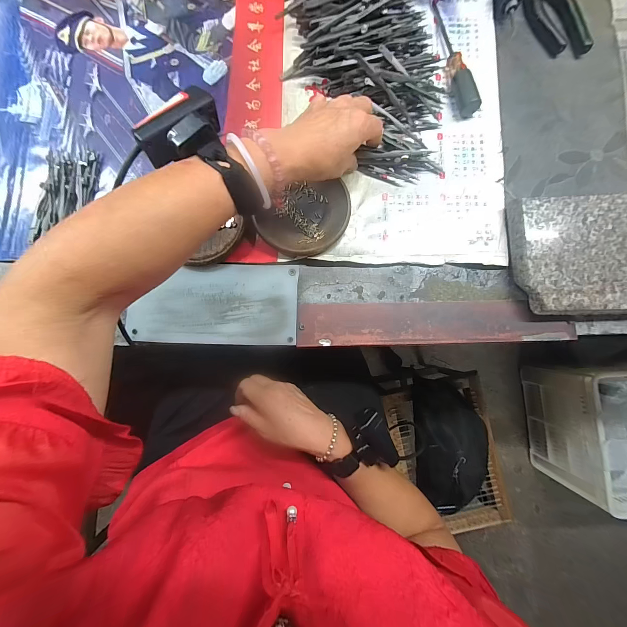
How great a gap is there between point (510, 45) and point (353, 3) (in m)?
0.21

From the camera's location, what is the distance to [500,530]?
3.153 feet

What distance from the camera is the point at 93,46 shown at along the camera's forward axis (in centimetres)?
36.7

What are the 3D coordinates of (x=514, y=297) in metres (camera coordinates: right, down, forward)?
(0.239, -0.019, 0.342)

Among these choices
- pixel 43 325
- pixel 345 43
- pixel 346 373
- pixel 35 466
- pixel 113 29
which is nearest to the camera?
pixel 35 466

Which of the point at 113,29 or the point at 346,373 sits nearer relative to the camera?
the point at 113,29

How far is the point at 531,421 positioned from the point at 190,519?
1114 mm

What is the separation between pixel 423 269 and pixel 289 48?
0.34 m

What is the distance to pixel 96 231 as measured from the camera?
18.3cm

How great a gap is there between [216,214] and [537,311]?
35.6cm

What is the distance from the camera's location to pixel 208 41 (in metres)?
0.37

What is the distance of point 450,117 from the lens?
1.186 feet

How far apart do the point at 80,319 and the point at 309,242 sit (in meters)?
0.23

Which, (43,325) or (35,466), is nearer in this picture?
(35,466)

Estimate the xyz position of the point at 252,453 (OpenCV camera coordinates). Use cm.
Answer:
(-8.4, 19.2, 39.4)

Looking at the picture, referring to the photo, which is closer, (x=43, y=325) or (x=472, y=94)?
(x=43, y=325)

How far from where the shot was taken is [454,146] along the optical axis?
0.36 metres

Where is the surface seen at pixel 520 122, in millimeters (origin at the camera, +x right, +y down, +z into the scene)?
(263, -243, 362)

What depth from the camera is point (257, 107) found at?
36.2cm

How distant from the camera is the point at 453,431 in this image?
2.035 ft

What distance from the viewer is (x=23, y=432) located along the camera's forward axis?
14.3cm

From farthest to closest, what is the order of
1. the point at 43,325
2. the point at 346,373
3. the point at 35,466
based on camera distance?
the point at 346,373
the point at 43,325
the point at 35,466

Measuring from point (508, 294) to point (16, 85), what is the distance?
26.43 inches
